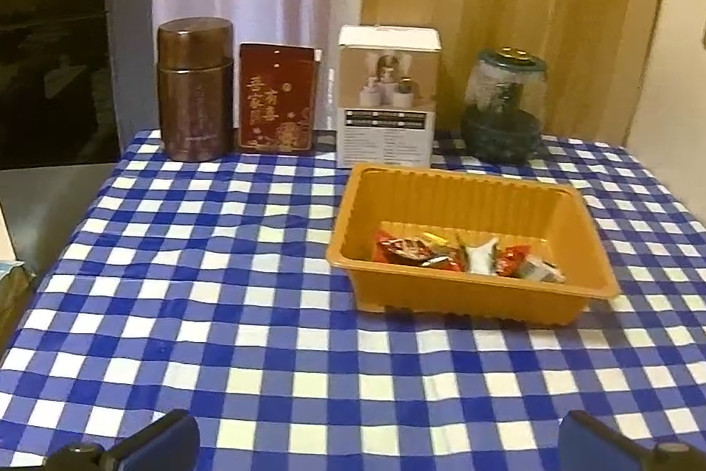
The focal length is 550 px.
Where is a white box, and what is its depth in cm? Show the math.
Position in the image: (388, 68)
Edge pixels: (337, 95), (436, 98)
Apparent size = sqrt((436 - 337)**2 + (98 - 95)**2) = 99 px
Physical size ~ 13.2 cm
Distance = focal length * physical size / apparent size = 550 * 13.2 / 99 = 73.3 cm
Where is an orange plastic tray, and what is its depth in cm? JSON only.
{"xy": [469, 208], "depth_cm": 64.8}
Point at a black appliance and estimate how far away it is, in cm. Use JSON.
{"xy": [56, 42], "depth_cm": 77.5}
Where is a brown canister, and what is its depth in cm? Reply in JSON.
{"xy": [195, 49], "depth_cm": 66.2}
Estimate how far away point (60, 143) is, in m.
0.895
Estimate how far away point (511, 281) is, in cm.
47.8
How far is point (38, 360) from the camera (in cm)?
41.9
